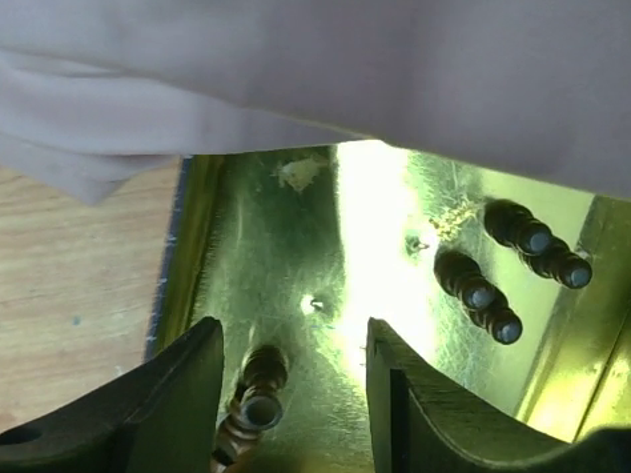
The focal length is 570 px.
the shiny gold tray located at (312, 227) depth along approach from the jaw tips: 2.3 inches
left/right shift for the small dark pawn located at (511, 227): Right 2.8 inches
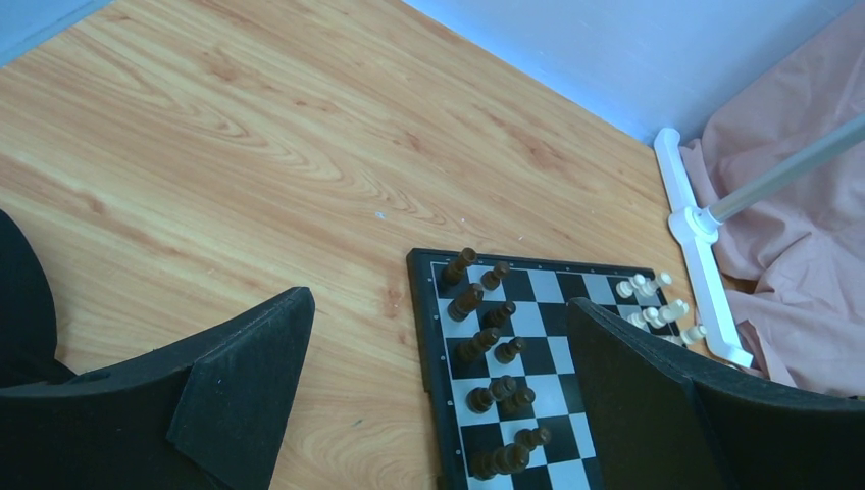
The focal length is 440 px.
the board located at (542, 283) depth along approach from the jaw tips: 6.0 inches
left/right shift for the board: Right 3.5 inches
